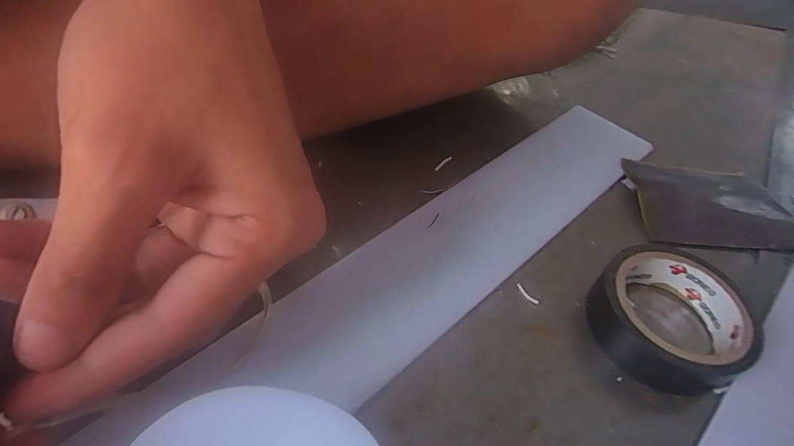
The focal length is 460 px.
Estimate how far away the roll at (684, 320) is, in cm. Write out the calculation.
Endpoints: (587, 323), (759, 323)
Actual size ≈ 6.5 cm
Size in pixels = 759 - 587 = 172 px
Distance from the camera = focal length · actual size / size in pixels = 460 · 6.5 / 172 = 17.4 cm
